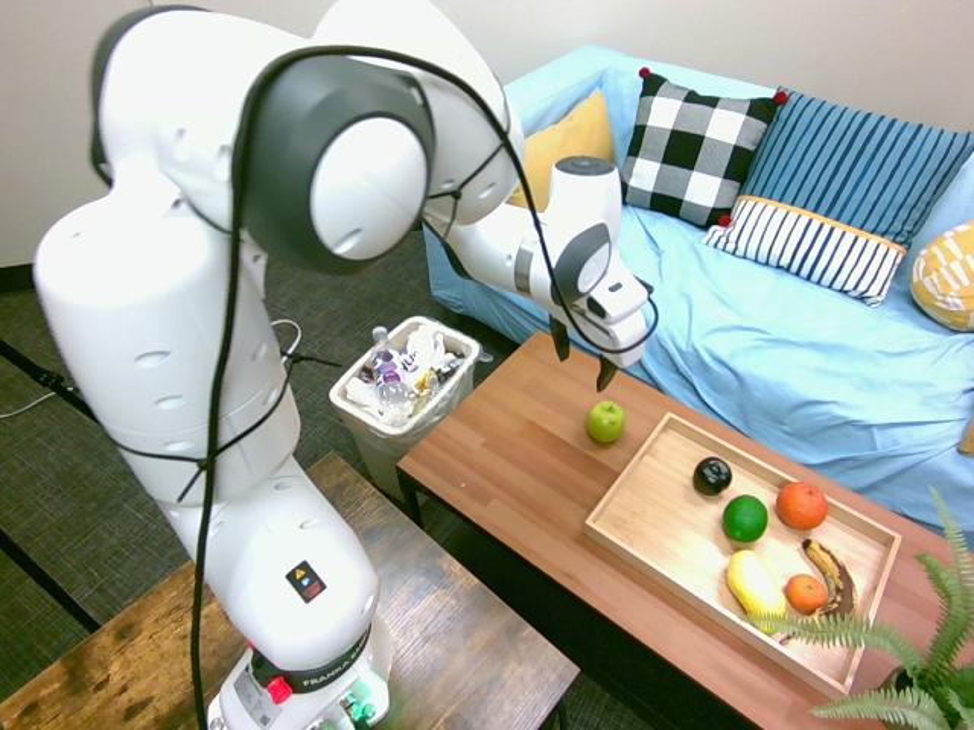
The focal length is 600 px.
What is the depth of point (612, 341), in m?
0.793
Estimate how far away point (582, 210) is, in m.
0.665
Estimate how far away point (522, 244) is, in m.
0.664
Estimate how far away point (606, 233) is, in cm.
67.9
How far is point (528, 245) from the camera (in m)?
0.660
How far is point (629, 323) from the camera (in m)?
0.762
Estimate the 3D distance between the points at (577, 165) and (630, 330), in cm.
21.7
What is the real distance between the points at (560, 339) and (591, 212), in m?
0.295
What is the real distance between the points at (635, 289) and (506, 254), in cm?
18.7
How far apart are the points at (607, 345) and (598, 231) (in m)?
0.189
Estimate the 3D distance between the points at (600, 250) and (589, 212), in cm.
4.4
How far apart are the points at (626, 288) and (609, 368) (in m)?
0.145
